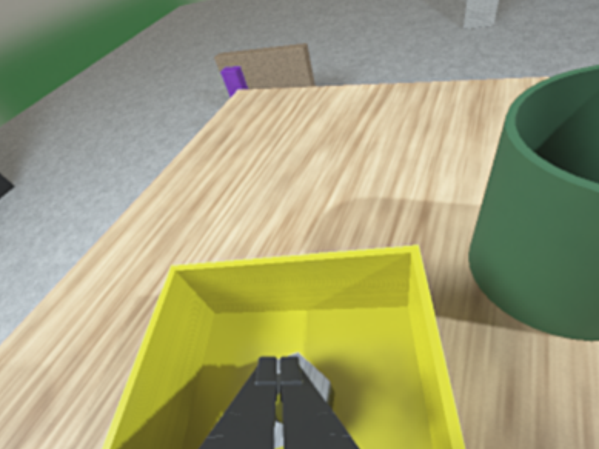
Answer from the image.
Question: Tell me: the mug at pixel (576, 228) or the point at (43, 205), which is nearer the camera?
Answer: the mug at pixel (576, 228)

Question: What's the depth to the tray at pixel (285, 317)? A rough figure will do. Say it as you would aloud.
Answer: seven inches

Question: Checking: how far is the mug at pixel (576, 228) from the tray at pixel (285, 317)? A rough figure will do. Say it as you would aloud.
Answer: five inches

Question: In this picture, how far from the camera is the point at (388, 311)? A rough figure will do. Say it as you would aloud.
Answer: six inches

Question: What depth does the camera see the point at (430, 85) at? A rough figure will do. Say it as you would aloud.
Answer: twelve inches

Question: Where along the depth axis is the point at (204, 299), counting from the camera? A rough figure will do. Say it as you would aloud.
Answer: seven inches

